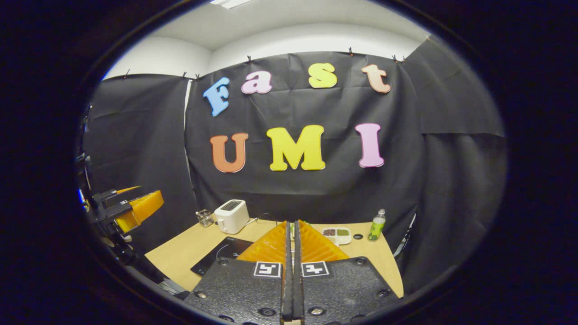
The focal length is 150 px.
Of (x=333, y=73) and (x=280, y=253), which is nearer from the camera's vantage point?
(x=280, y=253)

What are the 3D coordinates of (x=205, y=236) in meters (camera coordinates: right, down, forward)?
(-0.474, 0.446, 0.620)

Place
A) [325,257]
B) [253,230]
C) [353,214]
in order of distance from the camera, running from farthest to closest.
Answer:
[353,214], [253,230], [325,257]

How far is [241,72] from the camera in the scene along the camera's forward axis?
35.41 inches

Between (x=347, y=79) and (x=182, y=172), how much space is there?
1412 millimetres

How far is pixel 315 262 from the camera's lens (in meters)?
0.065

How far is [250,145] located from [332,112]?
59.2 cm

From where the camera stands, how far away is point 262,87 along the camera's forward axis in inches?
36.22

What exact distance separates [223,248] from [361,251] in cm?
63.6

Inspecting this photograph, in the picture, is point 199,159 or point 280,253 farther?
point 199,159

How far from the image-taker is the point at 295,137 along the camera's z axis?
0.916 m

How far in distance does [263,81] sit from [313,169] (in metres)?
0.833

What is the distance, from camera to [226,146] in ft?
3.070

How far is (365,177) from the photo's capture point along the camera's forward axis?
832 millimetres

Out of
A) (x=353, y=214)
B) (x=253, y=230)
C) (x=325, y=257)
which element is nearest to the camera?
(x=325, y=257)

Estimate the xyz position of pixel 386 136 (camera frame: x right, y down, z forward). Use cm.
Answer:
(61.3, -21.1, 76.0)

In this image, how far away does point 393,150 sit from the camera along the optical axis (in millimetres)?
756

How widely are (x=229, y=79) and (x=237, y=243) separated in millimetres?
1252

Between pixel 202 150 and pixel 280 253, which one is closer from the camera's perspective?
pixel 280 253

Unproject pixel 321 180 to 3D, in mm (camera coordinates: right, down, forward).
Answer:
(197, 104, 901)

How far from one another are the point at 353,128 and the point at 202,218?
44.18 inches

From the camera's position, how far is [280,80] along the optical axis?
893mm

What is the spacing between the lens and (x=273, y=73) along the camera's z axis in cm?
89.8
